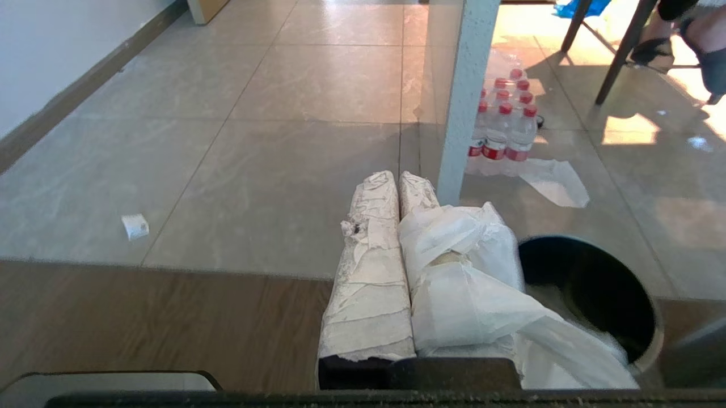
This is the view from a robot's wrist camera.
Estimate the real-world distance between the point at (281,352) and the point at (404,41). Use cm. Looks like 148.8 centimeters.
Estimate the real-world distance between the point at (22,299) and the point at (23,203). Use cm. Looks like 36.6 centimeters.
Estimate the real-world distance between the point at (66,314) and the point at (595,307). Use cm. Looks like 106.4 centimeters.
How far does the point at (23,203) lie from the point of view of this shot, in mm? The point at (23,203) sits about 1046 millimeters away.
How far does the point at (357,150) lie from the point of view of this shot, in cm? Looks like 116.7 centimeters.
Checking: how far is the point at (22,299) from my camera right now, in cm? It's roughly 83.2 centimeters from the lens.
